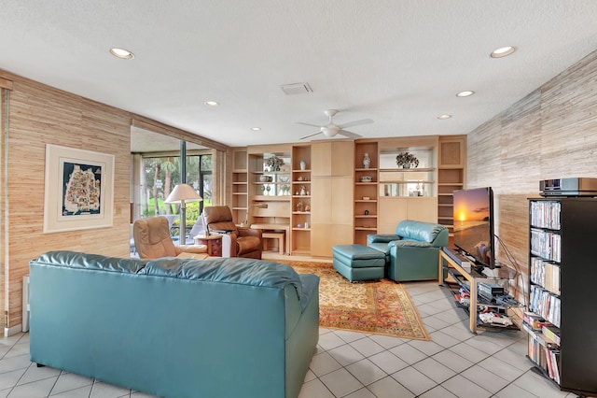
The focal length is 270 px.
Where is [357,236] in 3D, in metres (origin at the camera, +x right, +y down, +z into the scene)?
(1.28, 0.81, 5.76)

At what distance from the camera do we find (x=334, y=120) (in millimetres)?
4043

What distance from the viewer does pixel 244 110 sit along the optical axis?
3.65 m

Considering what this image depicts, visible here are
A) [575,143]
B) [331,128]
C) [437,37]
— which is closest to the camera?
[437,37]

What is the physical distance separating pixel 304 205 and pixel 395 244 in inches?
101

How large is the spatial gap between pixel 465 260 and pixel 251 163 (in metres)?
4.74

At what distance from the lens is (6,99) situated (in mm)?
2498

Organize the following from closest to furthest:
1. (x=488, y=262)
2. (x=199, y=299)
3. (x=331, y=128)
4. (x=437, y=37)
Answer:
(x=199, y=299)
(x=437, y=37)
(x=488, y=262)
(x=331, y=128)

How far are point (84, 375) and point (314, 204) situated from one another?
4.34 m

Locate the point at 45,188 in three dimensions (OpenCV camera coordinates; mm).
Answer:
(-2621, -111, 2768)

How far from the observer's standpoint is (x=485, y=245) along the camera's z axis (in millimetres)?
2762

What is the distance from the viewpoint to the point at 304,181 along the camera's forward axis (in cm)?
593

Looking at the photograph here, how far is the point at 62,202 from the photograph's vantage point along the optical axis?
292 cm

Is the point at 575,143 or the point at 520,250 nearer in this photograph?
the point at 575,143

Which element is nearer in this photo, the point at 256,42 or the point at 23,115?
the point at 256,42

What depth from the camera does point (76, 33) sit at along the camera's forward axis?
6.14 ft

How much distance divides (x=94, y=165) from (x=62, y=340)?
6.95ft

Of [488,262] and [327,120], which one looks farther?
[327,120]

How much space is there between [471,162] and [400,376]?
4.21 metres

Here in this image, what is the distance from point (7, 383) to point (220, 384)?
5.19 ft

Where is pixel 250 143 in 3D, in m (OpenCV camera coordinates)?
(-1.07, -1.24, 5.97)

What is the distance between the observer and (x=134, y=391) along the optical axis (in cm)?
177

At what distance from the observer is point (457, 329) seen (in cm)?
265
